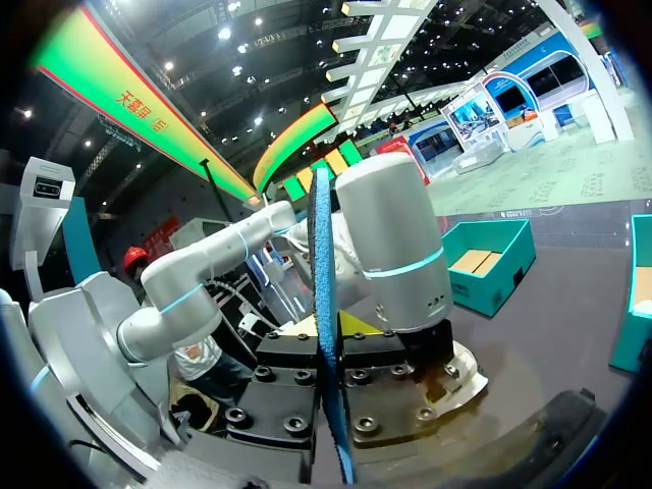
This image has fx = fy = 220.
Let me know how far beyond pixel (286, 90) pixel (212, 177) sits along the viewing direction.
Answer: around 0.98 m
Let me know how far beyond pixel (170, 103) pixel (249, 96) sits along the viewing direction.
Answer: around 1.69 m
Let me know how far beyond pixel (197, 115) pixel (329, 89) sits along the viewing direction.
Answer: around 1.76 m
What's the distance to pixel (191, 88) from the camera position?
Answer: around 3.87 m
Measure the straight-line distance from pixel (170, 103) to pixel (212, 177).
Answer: around 3.44 m
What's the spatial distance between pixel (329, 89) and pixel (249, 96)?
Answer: around 2.95 m
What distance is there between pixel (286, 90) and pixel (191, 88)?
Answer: around 3.11 m
